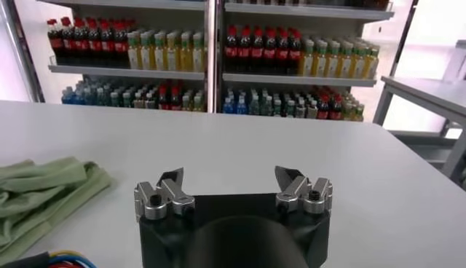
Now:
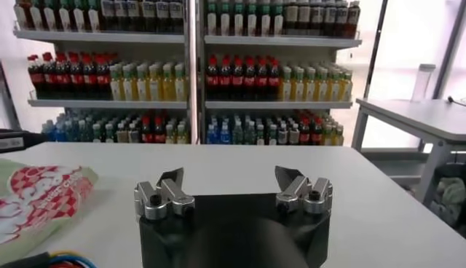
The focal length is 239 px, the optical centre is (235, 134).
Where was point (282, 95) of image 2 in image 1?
[303, 70]
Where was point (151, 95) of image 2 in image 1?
[169, 65]
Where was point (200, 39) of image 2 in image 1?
[220, 7]
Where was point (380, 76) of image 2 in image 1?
[410, 54]
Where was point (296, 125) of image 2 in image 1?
[315, 102]
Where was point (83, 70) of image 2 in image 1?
[101, 36]
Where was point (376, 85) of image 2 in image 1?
[405, 63]
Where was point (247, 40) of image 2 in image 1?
[269, 9]
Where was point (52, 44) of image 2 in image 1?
[69, 9]
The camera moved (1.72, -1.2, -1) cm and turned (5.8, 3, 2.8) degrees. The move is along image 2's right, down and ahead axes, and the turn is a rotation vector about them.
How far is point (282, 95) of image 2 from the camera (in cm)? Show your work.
Match in image 1: (303, 70)
Lens distortion: small
Corrected for the turn = (303, 70) rotated by (-5.8, -3, -2.8) degrees = (286, 93)
Parallax in x = 286 - 282 = 4 px, too small to triangulate
Depth by eye ~ 139.8 cm
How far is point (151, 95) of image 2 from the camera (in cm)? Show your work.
Match in image 1: (169, 65)
Lens distortion: small
Corrected for the turn = (169, 65) rotated by (-5.8, -3, -2.8) degrees = (154, 93)
Parallax in x = 154 - 151 = 3 px, too small to triangulate
Depth by eye ~ 137.2 cm
